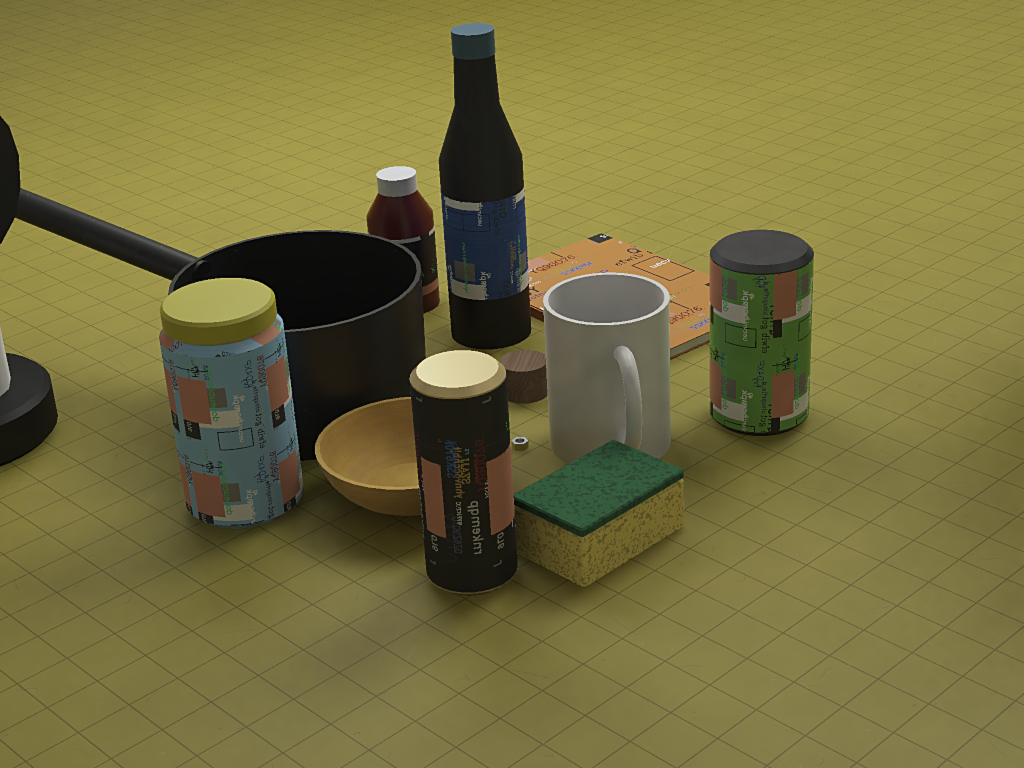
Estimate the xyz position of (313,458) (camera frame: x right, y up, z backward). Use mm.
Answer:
(-130, -49, -1138)

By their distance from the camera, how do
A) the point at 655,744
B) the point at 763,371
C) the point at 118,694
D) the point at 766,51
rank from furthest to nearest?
the point at 766,51 → the point at 763,371 → the point at 118,694 → the point at 655,744

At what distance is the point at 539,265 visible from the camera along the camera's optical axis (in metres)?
1.382

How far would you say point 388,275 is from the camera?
4.035 ft

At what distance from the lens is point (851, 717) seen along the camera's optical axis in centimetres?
87.5

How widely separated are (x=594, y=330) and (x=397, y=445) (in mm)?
158

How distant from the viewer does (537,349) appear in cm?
126.8

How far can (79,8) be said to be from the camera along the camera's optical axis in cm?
221.5

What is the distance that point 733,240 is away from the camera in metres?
1.118

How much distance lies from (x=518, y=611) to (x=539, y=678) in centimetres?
6.3

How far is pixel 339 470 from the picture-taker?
1091 millimetres

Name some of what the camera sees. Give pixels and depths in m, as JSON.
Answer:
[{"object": "sponge", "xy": [598, 512], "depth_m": 0.985}, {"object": "can", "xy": [760, 331], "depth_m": 1.097}]

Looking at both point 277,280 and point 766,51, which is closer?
point 277,280

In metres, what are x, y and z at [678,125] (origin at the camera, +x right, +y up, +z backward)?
(0.163, 0.253, -1.693)

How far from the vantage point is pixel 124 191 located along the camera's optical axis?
5.277 ft

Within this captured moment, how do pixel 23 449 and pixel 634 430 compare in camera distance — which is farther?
pixel 23 449

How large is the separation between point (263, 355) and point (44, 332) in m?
0.385

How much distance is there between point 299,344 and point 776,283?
0.302m
